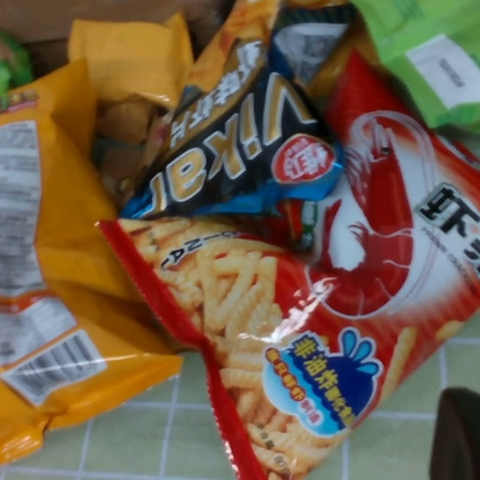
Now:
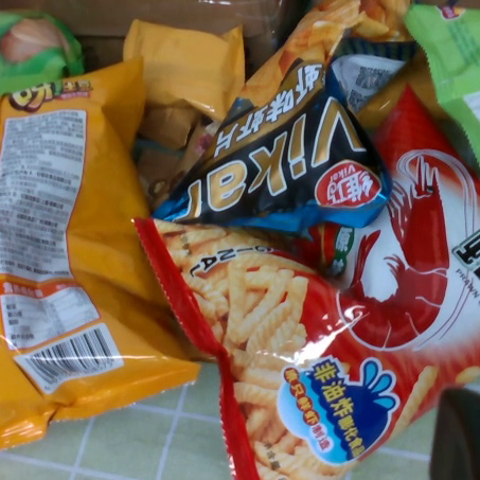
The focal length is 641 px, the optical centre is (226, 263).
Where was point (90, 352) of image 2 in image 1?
[72, 359]
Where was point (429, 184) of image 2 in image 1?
[384, 146]
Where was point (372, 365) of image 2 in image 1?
[350, 334]
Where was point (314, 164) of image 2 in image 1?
[267, 142]
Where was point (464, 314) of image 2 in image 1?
[434, 270]
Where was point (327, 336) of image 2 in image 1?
[302, 312]
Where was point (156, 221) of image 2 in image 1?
[121, 221]
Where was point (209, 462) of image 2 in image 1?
[209, 449]
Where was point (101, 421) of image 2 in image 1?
[98, 424]
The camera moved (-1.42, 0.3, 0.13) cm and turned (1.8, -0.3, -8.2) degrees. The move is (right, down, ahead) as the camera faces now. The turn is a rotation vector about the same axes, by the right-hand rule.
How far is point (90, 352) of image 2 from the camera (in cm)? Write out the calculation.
Match in image 1: (72, 359)
Lens distortion: small
Corrected for the turn = (72, 359) rotated by (-1.8, 0.3, 8.2) degrees = (61, 357)
Shift in x = 61 - 90 = -29 px
Pixels from centre = 61 - 226 = -165 px
Depth = (focal length * move right - pixels from centre * move ahead) / shift = (641 * (-1.42) - (-165) * 0.13) / (-29) = (-910.22 - (-21.45)) / (-29) = -888.77 / (-29) = 30.6 cm
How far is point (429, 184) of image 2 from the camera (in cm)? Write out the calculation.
Match in image 1: (384, 146)
Lens distortion: small
Corrected for the turn = (384, 146) rotated by (-1.8, 0.3, 8.2) degrees = (400, 190)
Shift in x = 400 - 429 = -29 px
Pixels from centre = 400 - 226 = 174 px
Depth = (focal length * move right - pixels from centre * move ahead) / shift = (641 * (-1.42) - 174 * 0.13) / (-29) = (-910.22 - 22.62) / (-29) = -932.84 / (-29) = 32.2 cm
